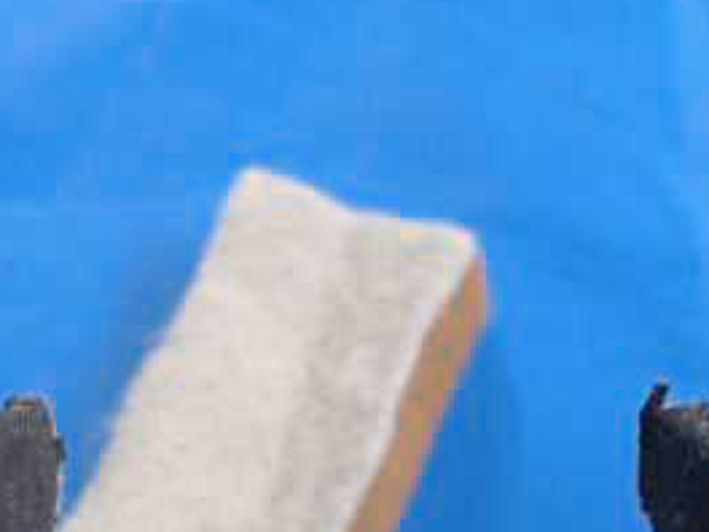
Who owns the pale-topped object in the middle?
Can't tell from the photo
Check whether point [106, 90] lies at a greater depth than point [272, 210]. Return JSON.
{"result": true}
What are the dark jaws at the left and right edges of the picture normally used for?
Gripping and holding objects
how far away is point [525, 28] from the camera in this shot
(in inches) Return JSON.
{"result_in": 16.9}
Next, the distance between the point near [267, 441] and point [592, 288]. (in inches) Return JSON.
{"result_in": 3.6}
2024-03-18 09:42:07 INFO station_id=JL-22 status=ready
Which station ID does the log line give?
JL-22
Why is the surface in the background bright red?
The background surface is actually blue, not red.
